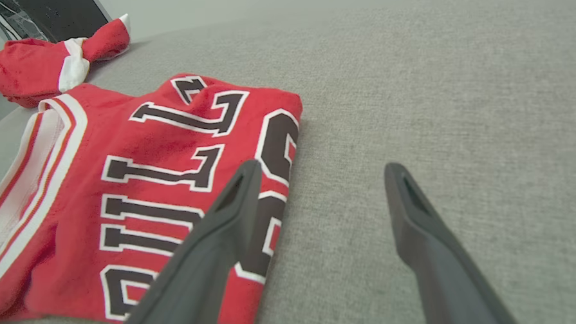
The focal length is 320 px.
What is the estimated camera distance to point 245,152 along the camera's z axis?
160mm

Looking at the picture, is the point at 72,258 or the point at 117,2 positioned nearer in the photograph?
the point at 72,258

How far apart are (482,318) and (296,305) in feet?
0.298

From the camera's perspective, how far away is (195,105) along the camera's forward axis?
0.181 m

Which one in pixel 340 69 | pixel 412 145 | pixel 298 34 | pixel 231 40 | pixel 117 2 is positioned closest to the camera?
pixel 412 145

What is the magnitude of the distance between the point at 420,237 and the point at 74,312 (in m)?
0.170

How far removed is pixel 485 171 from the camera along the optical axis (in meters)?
0.135

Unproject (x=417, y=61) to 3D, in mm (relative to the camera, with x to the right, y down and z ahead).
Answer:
(91, -71, 212)

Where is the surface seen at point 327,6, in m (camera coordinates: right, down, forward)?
(0.085, -0.337, 0.668)

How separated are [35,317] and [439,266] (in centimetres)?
22.1

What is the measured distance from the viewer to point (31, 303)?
17.5cm

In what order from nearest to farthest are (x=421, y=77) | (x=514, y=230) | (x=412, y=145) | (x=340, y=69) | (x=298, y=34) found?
(x=514, y=230)
(x=412, y=145)
(x=421, y=77)
(x=340, y=69)
(x=298, y=34)

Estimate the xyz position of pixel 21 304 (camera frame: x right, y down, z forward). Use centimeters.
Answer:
(-14.9, 8.0, 18.9)

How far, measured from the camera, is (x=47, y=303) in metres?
0.166

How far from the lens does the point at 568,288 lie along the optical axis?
9.7 centimetres

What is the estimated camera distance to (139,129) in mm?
172

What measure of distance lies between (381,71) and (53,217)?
0.215m

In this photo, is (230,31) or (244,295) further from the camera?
(230,31)

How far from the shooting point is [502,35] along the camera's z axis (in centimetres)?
20.2

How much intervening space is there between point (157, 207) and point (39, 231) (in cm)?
7.4

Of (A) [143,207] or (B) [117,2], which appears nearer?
(A) [143,207]

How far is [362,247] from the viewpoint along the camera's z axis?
136 millimetres

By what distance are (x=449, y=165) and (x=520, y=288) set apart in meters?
0.061
